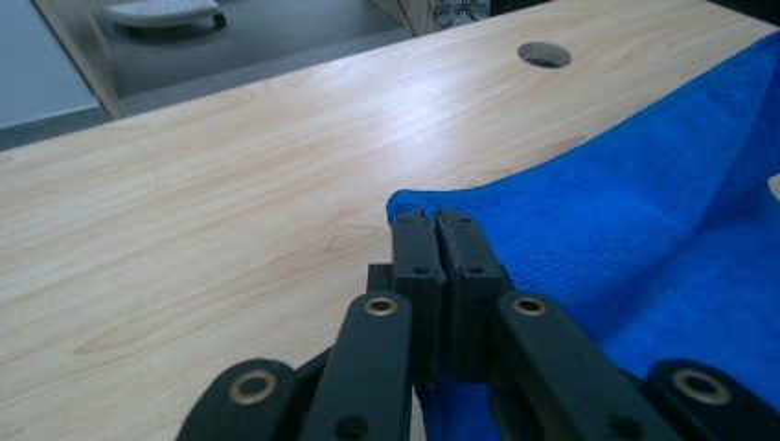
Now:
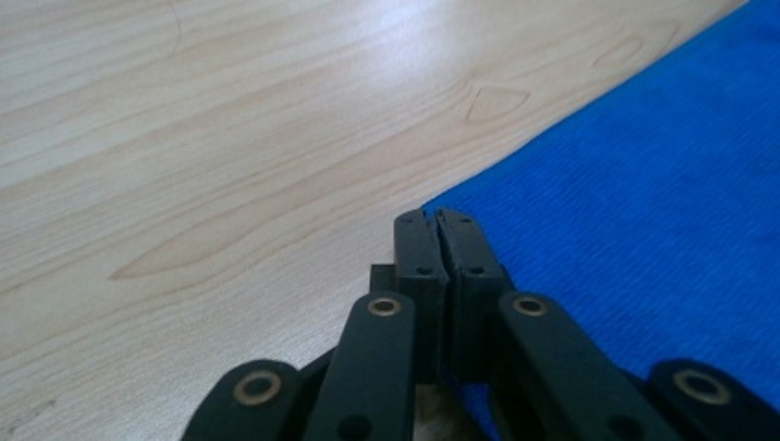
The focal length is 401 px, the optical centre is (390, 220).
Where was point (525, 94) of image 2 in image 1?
[374, 229]
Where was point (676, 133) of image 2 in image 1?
hidden
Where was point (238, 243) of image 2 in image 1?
[155, 332]
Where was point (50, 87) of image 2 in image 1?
[68, 226]
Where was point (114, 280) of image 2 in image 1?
[75, 354]
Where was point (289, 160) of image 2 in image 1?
[202, 277]
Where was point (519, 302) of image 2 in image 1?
on the gripper
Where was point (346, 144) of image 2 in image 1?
[241, 266]
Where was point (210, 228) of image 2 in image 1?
[141, 322]
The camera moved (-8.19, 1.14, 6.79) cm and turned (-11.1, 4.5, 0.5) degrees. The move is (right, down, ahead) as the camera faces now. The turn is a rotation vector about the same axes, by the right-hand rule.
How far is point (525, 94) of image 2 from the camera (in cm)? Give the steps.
Same point in image 1: (374, 229)
Lens distortion: small
With the camera's turn undone = (374, 229) rotated by (11.1, -4.5, -0.5) degrees = (341, 151)
Shift in x = 341 - 525 = -184 px
Pixels from centre = 341 - 390 = -49 px
Depth = (focal length * move right - pixels from centre * move ahead) / shift = (401 * (-8.19) - (-49) * 6.79) / (-184) = (-3284.19 - (-332.71)) / (-184) = -2951.48 / (-184) = 16.0 cm
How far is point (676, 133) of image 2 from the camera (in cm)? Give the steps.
Same point in image 1: hidden, so can't triangulate
Depth ~ 14.6 cm
